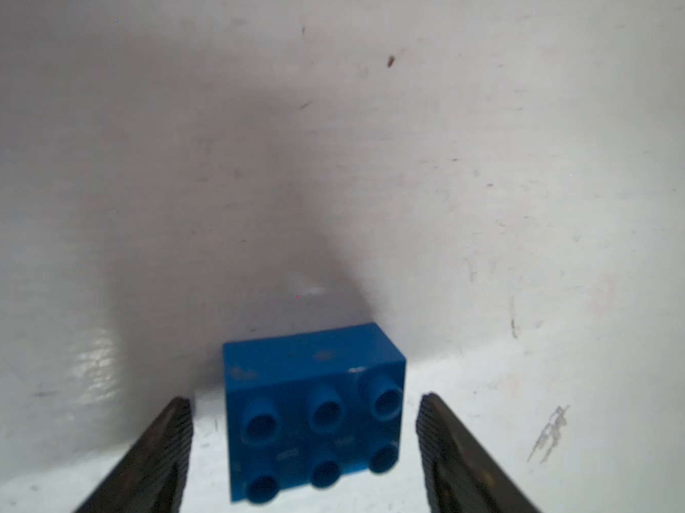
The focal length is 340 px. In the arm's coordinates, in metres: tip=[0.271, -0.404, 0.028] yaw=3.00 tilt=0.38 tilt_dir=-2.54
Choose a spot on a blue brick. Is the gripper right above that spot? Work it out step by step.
Blue brick: at (315, 389)
Spot straight below the gripper: (301, 410)
Offset right in the image ≈ 0.000 m
Offset up in the image ≈ 0.014 m
Image right, in the arm's axes = (cos(yaw), sin(yaw)) = (cos(3.00), sin(3.00)) = (-0.990, 0.141)
Image up, in the arm's axes = (-sin(yaw), cos(yaw)) = (-0.141, -0.990)
Move = offset right × image right + offset up × image up = 0.000 × (-0.990, 0.141) + 0.014 × (-0.141, -0.990) = (-0.002, -0.014) m
New position = tip + move = (0.271, -0.404) + (-0.002, -0.014) = (0.269, -0.418) m
Distance to move = √((-0.002)² + (-0.014)²) = 0.014 m
Lined up (within 0.02 m)? 0.014 < 0.02, so yes
